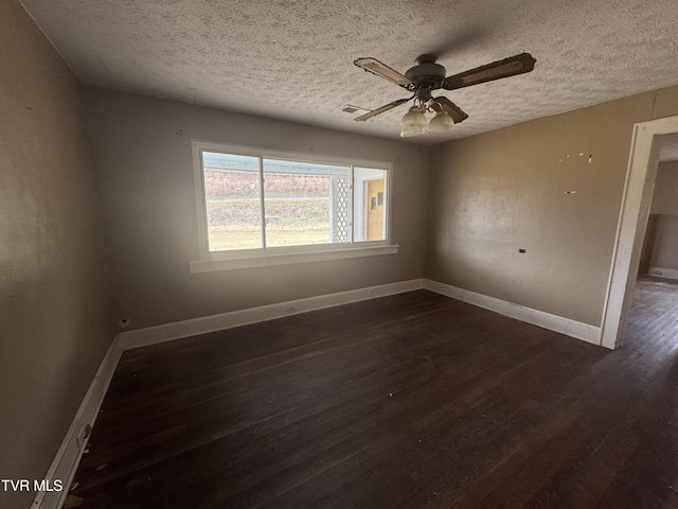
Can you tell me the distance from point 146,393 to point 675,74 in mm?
4770

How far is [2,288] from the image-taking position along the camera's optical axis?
1089 millimetres

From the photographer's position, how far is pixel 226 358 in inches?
102

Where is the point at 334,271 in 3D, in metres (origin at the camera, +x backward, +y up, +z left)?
(-3.99, -0.25, 0.07)

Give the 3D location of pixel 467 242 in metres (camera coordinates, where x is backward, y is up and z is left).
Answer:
(-4.22, 0.19, -1.98)

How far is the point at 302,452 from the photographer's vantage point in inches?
63.1

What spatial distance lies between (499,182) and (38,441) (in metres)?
4.71

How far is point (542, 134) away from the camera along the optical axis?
3225 millimetres

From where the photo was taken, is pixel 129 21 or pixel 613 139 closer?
pixel 129 21

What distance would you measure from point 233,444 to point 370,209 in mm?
3714

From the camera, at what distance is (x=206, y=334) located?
10.0 ft

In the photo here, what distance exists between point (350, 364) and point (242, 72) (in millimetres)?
2602

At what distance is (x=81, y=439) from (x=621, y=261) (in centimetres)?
456

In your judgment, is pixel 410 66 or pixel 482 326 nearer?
pixel 410 66

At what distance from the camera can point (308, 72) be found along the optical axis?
7.03 feet

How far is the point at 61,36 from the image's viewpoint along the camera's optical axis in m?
1.70

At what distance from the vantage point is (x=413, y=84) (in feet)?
6.14

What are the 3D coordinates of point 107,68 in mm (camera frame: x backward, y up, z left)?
(-2090, 1417, 1765)

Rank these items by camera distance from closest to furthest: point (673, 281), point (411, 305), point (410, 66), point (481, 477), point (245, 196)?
1. point (481, 477)
2. point (410, 66)
3. point (245, 196)
4. point (411, 305)
5. point (673, 281)

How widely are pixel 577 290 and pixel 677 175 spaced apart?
5.42 meters

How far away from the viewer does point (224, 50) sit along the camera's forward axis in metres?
1.84

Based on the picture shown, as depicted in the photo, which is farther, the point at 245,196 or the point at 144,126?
the point at 245,196

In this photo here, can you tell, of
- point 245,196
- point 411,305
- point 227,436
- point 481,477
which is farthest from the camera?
point 411,305
